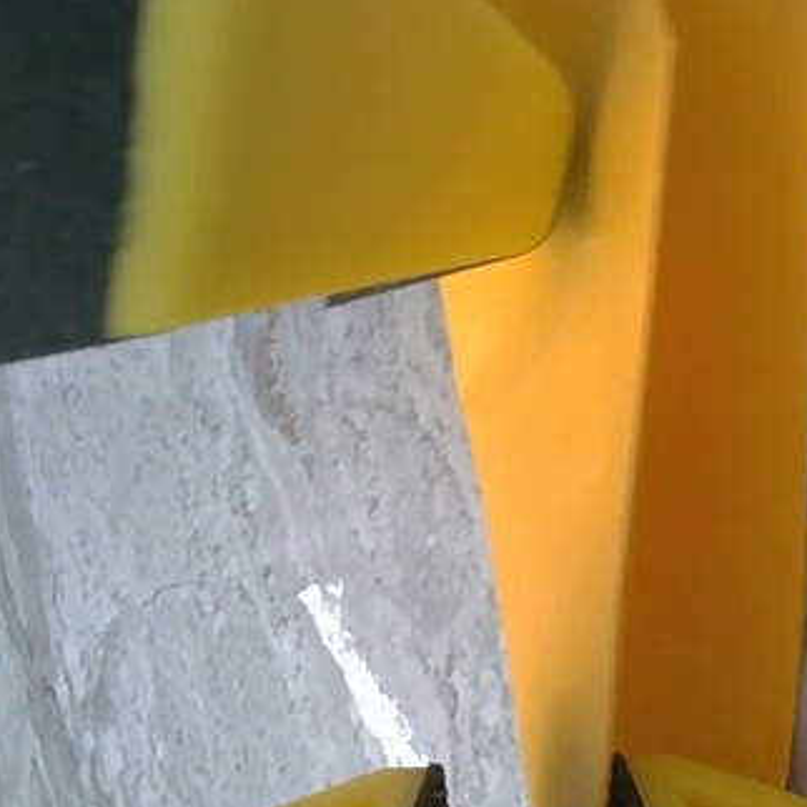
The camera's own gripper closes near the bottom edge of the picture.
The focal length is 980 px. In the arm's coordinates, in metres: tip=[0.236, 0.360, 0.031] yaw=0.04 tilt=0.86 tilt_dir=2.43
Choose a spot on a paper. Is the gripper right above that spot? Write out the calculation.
Paper: at (713, 332)
Spot straight below the gripper: (575, 788)
Gap right in the picture ≈ 0.017 m
Gap up in the picture ≈ 0.045 m
Picture right, in the arm's axes = (cos(yaw), sin(yaw)) = (cos(0.04), sin(0.04)) = (0.999, 0.040)
Picture up, in the arm's axes = (-sin(yaw), cos(yaw)) = (-0.040, 0.999)
Move = gap right × picture right + gap up × picture up = 0.017 × (0.999, 0.040) + 0.045 × (-0.040, 0.999) = (0.015, 0.046) m
Goal = tip + move = (0.236, 0.360) + (0.015, 0.046) = (0.251, 0.406) m
Distance to move = √(0.015² + 0.046²) = 0.048 m
Lined up (within 0.02 m)? 0.048 ≥ 0.02, so no
